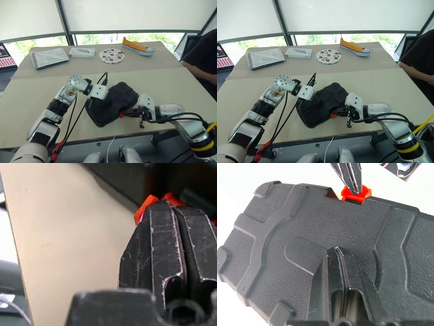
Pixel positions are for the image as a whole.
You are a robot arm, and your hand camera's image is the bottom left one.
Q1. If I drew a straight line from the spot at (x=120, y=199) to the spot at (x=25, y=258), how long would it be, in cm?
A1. 6.2 centimetres

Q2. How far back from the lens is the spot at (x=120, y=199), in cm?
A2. 16.2 centimetres

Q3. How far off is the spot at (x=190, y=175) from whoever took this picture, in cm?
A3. 11.4 centimetres

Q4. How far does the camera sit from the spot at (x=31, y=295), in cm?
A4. 16.9 centimetres

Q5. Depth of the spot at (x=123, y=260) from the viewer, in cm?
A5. 7.2 centimetres

